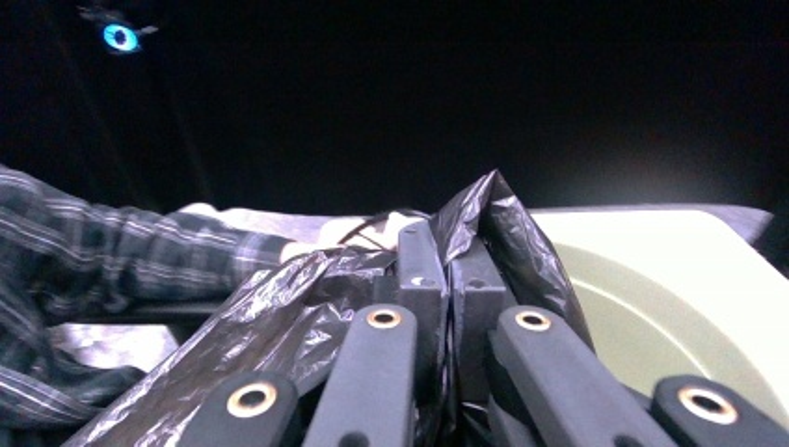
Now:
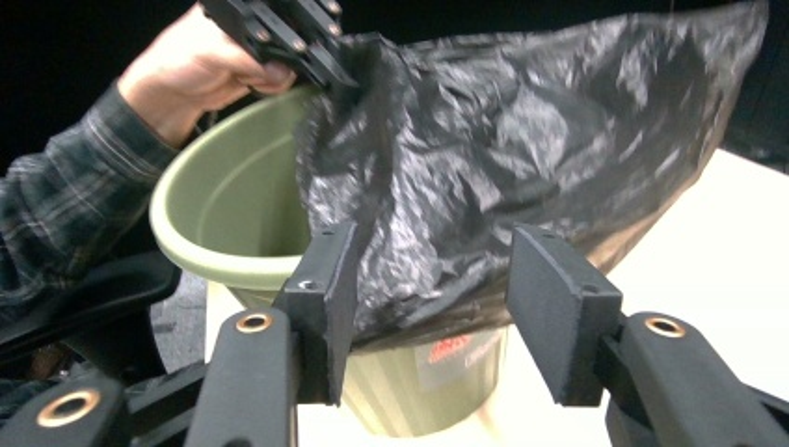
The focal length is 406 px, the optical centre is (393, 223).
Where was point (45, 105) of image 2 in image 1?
[202, 55]
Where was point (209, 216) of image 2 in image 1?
hidden
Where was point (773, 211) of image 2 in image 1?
out of view
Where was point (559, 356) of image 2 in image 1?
on the gripper
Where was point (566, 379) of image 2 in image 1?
on the gripper
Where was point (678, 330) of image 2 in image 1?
on the gripper
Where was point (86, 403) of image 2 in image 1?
on the gripper
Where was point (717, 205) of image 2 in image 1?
out of view
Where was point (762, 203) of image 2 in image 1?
out of view
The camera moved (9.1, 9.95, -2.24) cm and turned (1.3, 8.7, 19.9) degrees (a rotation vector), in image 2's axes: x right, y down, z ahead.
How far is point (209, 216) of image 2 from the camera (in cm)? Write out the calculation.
Match in image 1: hidden, so can't triangulate
Depth by eye ≈ 25.6 cm
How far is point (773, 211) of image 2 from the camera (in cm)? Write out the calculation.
Match in image 1: out of view, so can't triangulate
Depth by eye ≈ 37.8 cm
